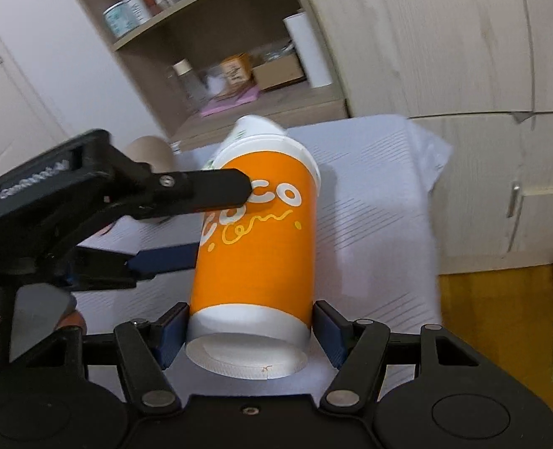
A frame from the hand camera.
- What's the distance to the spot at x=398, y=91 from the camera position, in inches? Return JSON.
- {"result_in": 19.5}
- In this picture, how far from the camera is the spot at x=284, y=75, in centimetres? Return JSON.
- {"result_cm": 68.5}
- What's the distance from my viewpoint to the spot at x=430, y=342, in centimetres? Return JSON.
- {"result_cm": 7.9}
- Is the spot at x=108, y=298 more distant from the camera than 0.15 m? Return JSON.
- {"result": true}
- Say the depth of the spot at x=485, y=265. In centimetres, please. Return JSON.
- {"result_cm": 75.6}
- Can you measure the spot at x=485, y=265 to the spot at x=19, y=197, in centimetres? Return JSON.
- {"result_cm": 97.4}
